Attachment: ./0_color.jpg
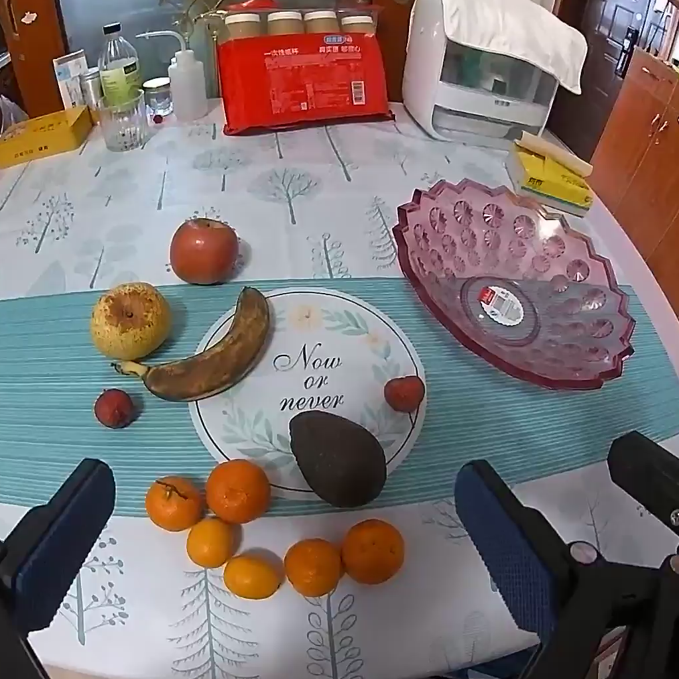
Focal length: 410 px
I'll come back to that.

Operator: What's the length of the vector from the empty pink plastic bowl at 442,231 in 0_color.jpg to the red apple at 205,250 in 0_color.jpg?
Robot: My estimate is 9.9 inches.
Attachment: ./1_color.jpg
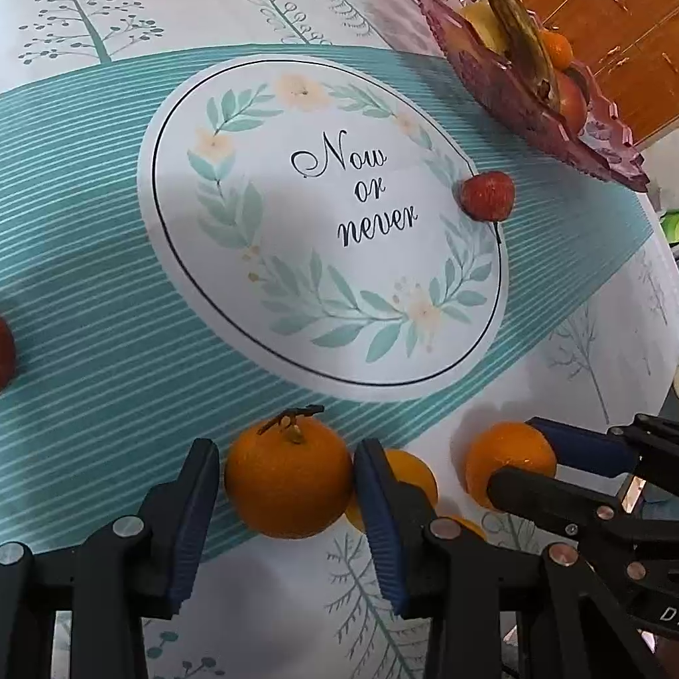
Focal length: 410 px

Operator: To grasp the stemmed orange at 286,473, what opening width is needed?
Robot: 1.5 inches
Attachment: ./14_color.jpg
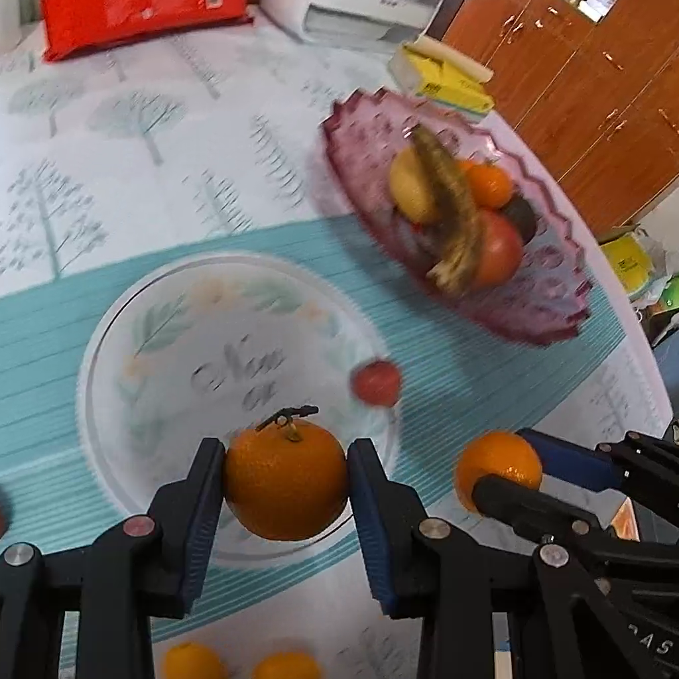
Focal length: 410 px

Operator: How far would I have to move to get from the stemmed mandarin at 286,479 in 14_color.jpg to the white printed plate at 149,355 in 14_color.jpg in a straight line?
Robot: Around 6.1 inches.
